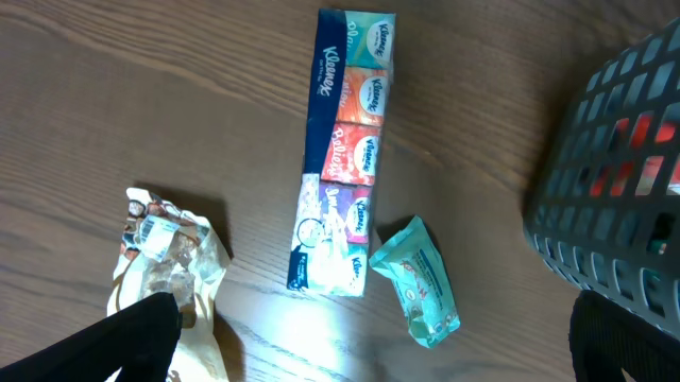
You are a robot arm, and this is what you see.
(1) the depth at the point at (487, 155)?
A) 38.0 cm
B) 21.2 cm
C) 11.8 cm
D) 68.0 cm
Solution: A)
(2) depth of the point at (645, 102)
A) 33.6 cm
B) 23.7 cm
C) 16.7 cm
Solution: B)
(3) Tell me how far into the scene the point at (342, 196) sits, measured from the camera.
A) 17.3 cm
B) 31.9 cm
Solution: B)
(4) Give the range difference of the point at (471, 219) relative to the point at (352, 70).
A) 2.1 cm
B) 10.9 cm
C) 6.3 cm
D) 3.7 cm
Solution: C)
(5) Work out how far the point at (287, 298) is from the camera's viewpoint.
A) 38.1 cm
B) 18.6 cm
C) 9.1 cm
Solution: A)
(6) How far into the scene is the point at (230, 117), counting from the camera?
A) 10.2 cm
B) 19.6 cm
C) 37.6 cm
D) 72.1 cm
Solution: C)
